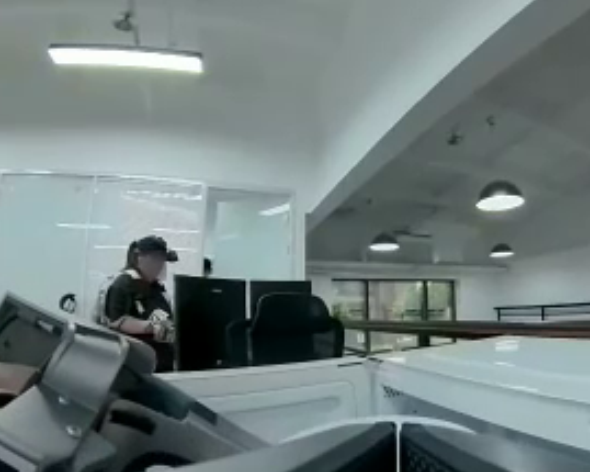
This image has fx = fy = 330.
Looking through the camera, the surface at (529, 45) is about 105.0 centimetres away.
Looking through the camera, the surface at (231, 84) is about 381.6 centimetres away.
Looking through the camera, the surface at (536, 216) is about 445.9 centimetres away.
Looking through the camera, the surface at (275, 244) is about 366.2 centimetres away.
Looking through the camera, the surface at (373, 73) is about 231.5 centimetres away.
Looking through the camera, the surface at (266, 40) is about 322.0 centimetres away.
